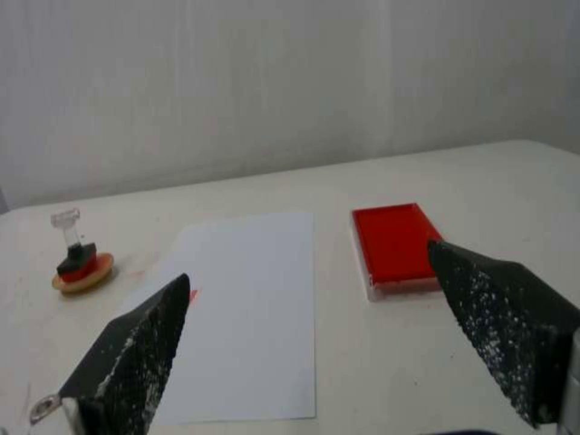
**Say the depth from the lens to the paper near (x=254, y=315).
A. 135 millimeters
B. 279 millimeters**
B

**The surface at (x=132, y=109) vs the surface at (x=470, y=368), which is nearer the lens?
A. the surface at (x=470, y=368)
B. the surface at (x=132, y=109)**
A

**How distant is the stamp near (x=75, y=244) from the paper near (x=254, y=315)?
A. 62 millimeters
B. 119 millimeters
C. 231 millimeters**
C

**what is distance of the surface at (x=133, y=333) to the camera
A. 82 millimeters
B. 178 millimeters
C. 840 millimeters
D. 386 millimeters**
A

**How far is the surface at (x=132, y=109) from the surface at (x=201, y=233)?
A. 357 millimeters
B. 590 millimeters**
A

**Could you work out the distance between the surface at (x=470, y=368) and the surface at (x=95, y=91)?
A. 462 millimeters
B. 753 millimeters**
B

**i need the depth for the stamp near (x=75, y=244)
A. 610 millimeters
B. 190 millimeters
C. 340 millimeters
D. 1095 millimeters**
C

